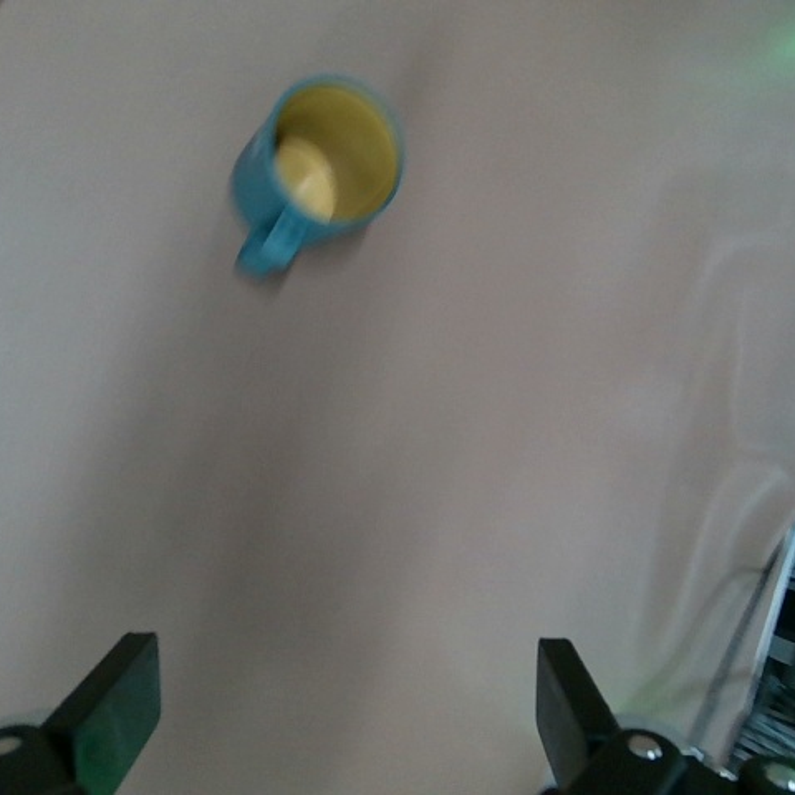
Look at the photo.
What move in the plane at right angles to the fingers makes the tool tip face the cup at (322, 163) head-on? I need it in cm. 3.7 to the left, 20.2 up
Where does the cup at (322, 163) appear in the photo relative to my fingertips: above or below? above
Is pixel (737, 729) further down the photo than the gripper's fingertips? yes
